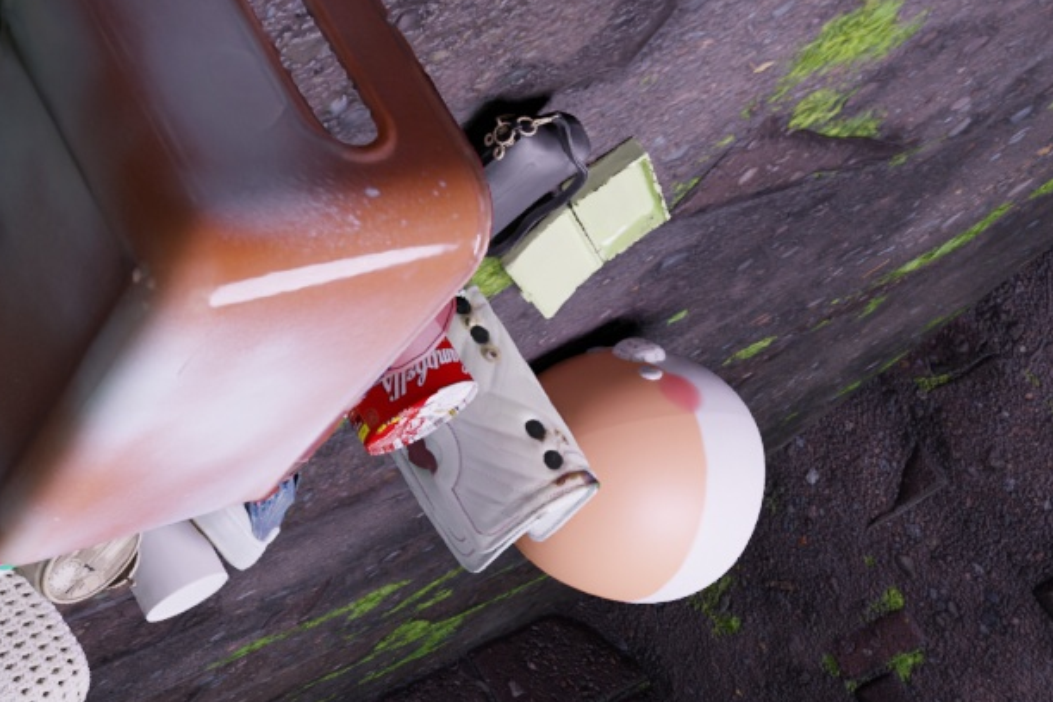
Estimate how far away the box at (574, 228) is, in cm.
122.7
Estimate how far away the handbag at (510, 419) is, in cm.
121.5
